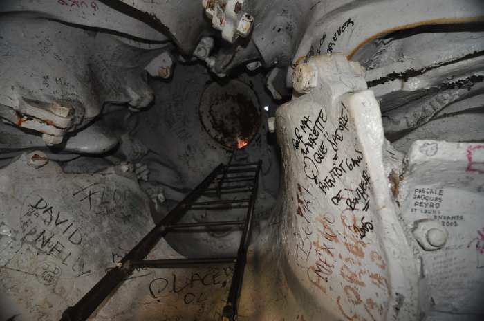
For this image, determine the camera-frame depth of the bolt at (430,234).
Measured from the camera, the bolt at (430,234) is 0.72 meters away.
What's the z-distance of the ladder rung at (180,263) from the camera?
The ladder rung at (180,263) has a depth from the camera of 1.14 meters.
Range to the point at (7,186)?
The distance between the camera and the point at (7,186) comes out to 1.25 meters.
